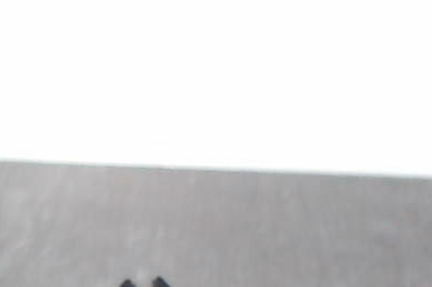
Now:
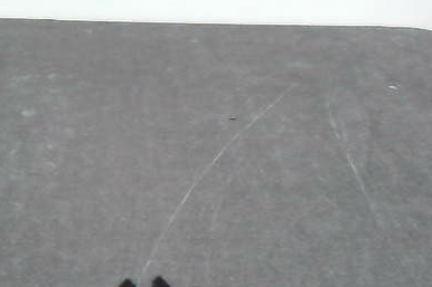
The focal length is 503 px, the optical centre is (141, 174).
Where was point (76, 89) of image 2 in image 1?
[181, 250]
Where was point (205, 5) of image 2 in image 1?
[297, 157]
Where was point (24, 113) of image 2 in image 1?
[138, 275]
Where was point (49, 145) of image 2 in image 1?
out of view
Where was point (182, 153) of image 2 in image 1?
out of view
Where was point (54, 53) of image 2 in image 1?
[162, 206]
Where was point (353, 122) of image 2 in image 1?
out of view
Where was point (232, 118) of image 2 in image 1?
out of view
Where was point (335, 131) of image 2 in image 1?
out of view
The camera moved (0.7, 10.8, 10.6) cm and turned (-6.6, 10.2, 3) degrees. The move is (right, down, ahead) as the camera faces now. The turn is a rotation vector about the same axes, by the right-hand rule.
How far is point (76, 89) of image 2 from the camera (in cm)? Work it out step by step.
In image 1: (181, 250)
Lens distortion: small
Corrected for the turn = (181, 250) rotated by (6.6, -10.2, -3) degrees = (94, 192)
Disparity in y = 192 − 89 = 103 px
Pixels from centre = 192 − 174 = 18 px
Depth = (focal length × move down − pixels from centre × move ahead) / disparity = (503 × 10.8 − 18 × 10.6) / 103 = (5432.4 − 190.8) / 103 = 5241.6 / 103 = 50.9 cm
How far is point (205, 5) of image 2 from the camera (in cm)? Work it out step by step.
In image 1: (297, 157)
Lens distortion: small
Corrected for the turn = (297, 157) rotated by (6.6, -10.2, -3) degrees = (202, 94)
Disparity in y = 94 − 5 = 89 px
Pixels from centre = 94 − 174 = -80 px
Depth = (focal length × move down − pixels from centre × move ahead) / disparity = (503 × 10.8 − (-80) × 10.6) / 89 = (5432.4 − (-848)) / 89 = 6280.4 / 89 = 70.6 cm
